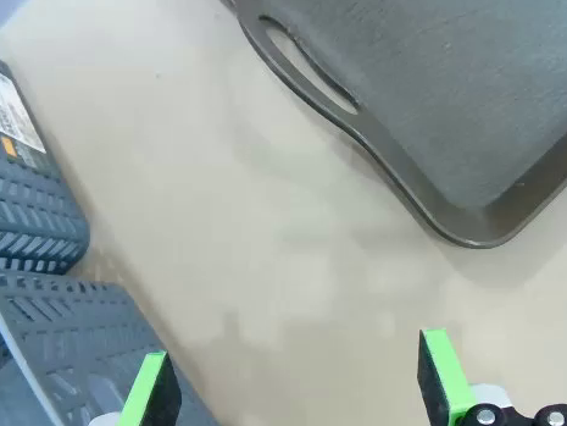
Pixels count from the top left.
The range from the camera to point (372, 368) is 23.2 centimetres.
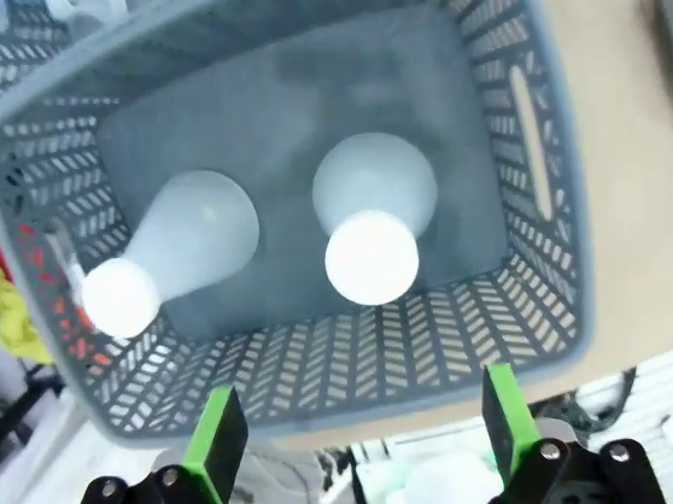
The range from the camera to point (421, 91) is 27.9 centimetres.
